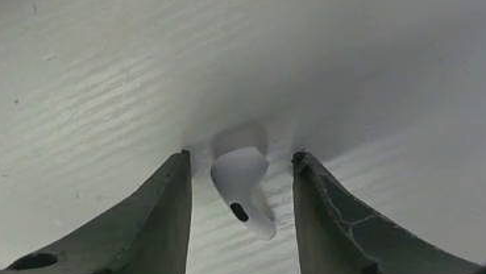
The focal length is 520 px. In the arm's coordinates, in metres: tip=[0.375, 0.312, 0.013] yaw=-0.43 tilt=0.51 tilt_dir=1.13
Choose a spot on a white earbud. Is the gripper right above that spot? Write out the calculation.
White earbud: at (239, 169)
Spot straight below the gripper: (242, 162)
Gap right in the image: about -0.002 m
Gap up in the image: about 0.001 m
Image right, in the arm's axes = (cos(yaw), sin(yaw)) = (cos(-0.43), sin(-0.43)) = (0.909, -0.417)
Image up, in the arm's axes = (-sin(yaw), cos(yaw)) = (0.417, 0.909)
Move = gap right * image right + gap up * image up = -0.002 * (0.909, -0.417) + 0.001 * (0.417, 0.909) = (-0.001, 0.002) m
Target = tip + move = (0.375, 0.312) + (-0.001, 0.002) = (0.374, 0.314) m
Length of the move = sqrt((-0.001)^2 + 0.002^2) = 0.002 m
Lined up (within 0.02 m)? 0.002 < 0.02, so yes
